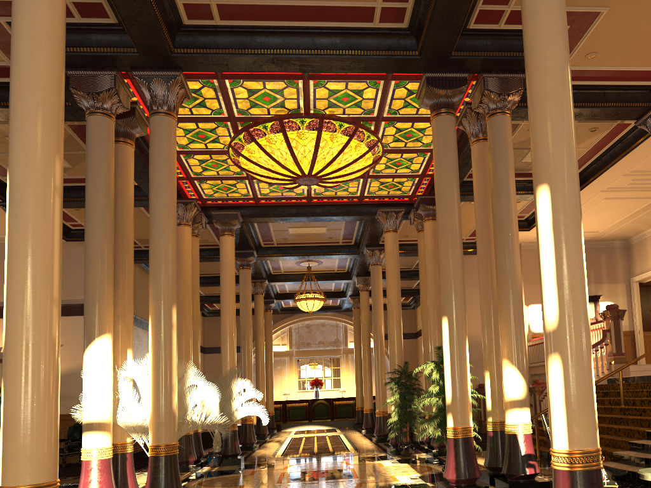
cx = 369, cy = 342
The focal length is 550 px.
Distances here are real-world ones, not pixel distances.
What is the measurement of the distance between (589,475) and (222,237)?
10922 mm

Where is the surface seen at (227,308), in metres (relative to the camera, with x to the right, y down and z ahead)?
(-3.31, -0.79, 12.87)

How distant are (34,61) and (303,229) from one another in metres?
11.8

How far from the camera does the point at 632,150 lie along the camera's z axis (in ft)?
35.3

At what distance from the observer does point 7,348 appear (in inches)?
148

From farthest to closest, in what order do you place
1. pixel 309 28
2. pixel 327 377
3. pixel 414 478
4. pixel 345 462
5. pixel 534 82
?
pixel 327 377 > pixel 345 462 > pixel 414 478 > pixel 309 28 > pixel 534 82

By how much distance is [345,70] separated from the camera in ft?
25.1

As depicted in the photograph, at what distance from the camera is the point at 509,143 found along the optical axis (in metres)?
7.94

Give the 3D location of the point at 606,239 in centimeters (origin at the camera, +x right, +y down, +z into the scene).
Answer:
(806, -353, 1891)

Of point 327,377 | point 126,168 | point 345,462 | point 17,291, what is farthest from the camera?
point 327,377

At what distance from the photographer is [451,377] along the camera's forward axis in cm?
754

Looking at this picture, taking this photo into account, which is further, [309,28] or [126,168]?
[126,168]

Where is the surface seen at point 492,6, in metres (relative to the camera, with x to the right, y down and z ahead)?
(1.49, -4.23, 6.94)

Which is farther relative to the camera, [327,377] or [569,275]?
[327,377]

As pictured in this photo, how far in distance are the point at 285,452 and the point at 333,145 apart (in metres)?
8.44

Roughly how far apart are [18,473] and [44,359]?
0.77m

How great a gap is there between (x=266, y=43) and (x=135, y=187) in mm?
6028

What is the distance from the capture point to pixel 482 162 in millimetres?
8742

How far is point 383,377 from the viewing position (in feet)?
54.2

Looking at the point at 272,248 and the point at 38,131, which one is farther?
the point at 272,248

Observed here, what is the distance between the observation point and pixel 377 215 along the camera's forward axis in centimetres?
1370

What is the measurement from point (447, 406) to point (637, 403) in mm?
4919

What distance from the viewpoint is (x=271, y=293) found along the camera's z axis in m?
23.3
